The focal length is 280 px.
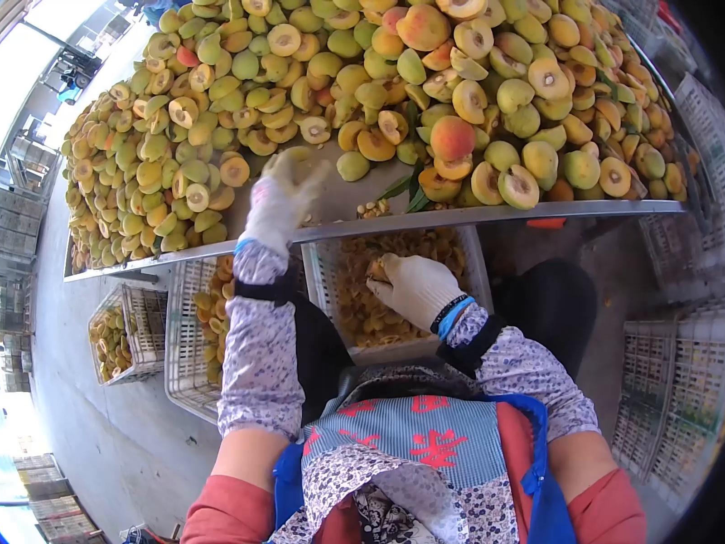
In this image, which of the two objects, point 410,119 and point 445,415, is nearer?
point 445,415

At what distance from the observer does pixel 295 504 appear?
161mm

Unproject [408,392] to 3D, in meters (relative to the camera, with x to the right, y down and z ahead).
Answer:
(0.068, 0.172, 0.372)

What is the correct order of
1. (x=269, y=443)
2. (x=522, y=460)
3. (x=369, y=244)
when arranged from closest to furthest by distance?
(x=522, y=460)
(x=269, y=443)
(x=369, y=244)

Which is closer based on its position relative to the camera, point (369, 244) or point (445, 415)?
point (445, 415)

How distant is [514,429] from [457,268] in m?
0.50

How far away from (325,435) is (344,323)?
0.43 m

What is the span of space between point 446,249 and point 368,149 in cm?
35.3

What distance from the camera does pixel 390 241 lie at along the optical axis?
2.273 ft

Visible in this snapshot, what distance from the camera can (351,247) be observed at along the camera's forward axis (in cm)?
79.4

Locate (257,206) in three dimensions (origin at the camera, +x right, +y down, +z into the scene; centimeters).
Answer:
(-12.5, -7.9, 31.1)

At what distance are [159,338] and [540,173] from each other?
1258mm

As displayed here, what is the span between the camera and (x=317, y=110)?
1.542ft

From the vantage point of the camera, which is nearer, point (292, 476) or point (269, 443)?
point (292, 476)

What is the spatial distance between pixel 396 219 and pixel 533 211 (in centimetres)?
19.8

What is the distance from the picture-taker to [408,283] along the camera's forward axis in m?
0.34

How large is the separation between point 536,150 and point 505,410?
1.038 feet

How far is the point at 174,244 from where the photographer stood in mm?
457

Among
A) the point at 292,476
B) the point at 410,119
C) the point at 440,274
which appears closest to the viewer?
the point at 292,476

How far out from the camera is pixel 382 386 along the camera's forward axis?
0.38 meters

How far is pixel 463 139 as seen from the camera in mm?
325

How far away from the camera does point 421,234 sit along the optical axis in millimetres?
707

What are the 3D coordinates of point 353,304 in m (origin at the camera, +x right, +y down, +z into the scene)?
(-0.021, 0.082, 0.698)
